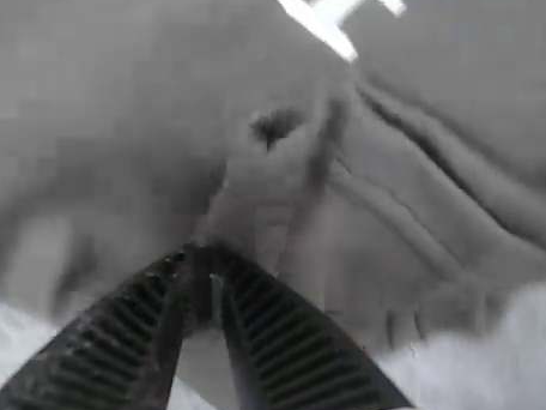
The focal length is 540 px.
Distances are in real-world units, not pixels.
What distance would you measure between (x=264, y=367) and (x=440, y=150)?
0.232ft

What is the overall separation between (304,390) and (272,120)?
0.216ft

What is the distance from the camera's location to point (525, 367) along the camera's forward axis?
0.579 feet

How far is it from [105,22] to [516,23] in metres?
0.09

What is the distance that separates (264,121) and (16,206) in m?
0.07

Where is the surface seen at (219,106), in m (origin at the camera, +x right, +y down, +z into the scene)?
(-0.013, -0.024, 0.131)

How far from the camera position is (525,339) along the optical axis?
17.1 cm

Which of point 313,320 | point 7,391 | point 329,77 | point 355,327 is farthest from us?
point 355,327

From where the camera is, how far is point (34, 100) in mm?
129

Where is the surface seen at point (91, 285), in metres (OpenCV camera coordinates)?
(-0.050, 0.022, 0.149)

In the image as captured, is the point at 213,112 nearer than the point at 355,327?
Yes

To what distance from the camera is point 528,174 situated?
137mm

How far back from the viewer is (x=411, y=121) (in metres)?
0.13

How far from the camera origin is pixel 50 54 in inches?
4.91

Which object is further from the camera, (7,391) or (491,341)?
(491,341)

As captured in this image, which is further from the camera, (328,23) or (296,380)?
(328,23)

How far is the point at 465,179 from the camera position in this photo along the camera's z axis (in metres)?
0.14

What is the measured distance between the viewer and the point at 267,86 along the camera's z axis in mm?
130

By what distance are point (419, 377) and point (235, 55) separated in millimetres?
118

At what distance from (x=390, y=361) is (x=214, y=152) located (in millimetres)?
90

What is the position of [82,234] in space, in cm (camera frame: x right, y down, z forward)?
(-5.2, 0.8, 14.5)

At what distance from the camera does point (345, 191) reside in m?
0.14

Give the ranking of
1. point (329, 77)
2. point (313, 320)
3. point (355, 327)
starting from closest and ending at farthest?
point (313, 320) < point (329, 77) < point (355, 327)
